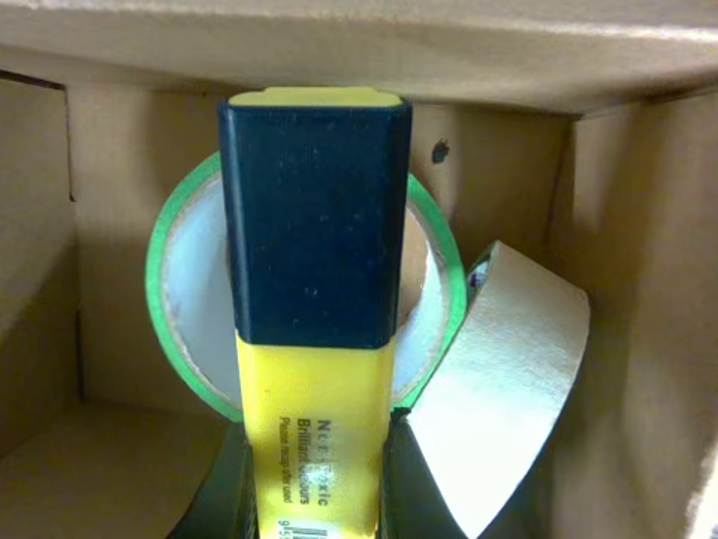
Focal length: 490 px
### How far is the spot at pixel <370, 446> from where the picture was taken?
7.9cm

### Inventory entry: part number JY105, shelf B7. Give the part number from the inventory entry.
Part number JY105.

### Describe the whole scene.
A gripper holds a yellow highlighter with a dark navy cap above the inside of a cardboard box. Behind it in the box are a ring-shaped roll with a green edge and, to the right, a white rounded object resting at an angle.

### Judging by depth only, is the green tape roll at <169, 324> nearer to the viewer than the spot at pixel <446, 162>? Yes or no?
yes

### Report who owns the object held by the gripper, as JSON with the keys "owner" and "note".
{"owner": null, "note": "The photo can't show who owns it."}

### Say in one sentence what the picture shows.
A yellow highlighter with a dark cap is held by a gripper over a cardboard box containing a green-edged roll and a white rounded object.

